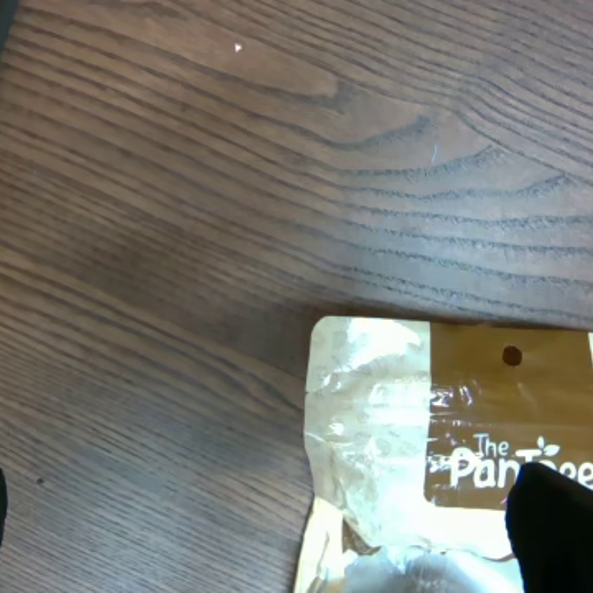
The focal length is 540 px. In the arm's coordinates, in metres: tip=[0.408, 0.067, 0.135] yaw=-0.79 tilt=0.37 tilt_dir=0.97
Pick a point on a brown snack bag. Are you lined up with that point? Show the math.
Brown snack bag: pixel (447, 402)
Going straight down, the gripper lands at: (269, 344)
Gap right in the image ≈ 0.064 m
Gap up in the image ≈ -0.011 m
Image right, in the arm's axes = (cos(yaw), sin(yaw)) = (cos(-0.79), sin(-0.79)) = (0.704, -0.710)
Image up, in the arm's axes = (-sin(yaw), cos(yaw)) = (0.710, 0.704)
Move = gap right · image right + gap up · image up = 0.064 · (0.704, -0.710) + (-0.011) · (0.710, 0.704) = (0.037, -0.053) m
Goal = tip + move = (0.408, 0.067) + (0.037, -0.053) = (0.445, 0.014) m
Distance to move = √(0.037² + (-0.053)²) = 0.065 m
Lined up (within 0.02 m)? 0.065 ≥ 0.02, so no
